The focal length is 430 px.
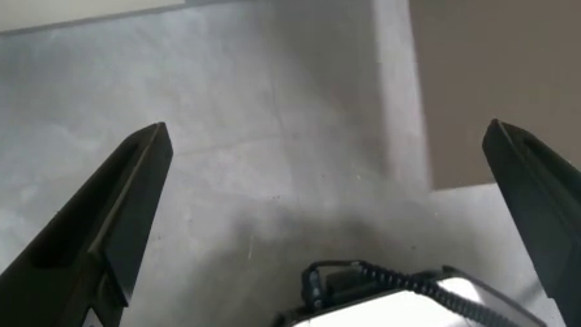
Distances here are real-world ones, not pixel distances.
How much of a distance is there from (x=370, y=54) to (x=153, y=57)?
14.96 inches

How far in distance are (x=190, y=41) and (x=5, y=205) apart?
0.395 metres

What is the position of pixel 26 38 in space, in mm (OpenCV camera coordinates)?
(-423, -201, 677)

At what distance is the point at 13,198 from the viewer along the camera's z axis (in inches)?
26.51

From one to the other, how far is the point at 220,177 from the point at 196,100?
0.447ft

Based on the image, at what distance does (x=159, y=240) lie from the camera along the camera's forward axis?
710mm

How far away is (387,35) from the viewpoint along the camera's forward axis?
30.25 inches

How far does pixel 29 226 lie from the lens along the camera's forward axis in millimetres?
676

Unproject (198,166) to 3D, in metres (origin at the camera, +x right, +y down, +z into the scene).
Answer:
(-0.154, 0.004, 0.715)

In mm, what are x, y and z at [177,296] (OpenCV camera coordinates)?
(-189, 222, 717)

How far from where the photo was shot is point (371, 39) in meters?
0.763

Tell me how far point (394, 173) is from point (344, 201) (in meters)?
0.105

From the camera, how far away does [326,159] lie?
0.746m

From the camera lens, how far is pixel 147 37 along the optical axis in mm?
714

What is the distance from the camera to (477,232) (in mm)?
783

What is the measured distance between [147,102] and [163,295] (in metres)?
0.323

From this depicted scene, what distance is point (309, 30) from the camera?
0.744m

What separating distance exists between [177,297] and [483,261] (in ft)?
1.827
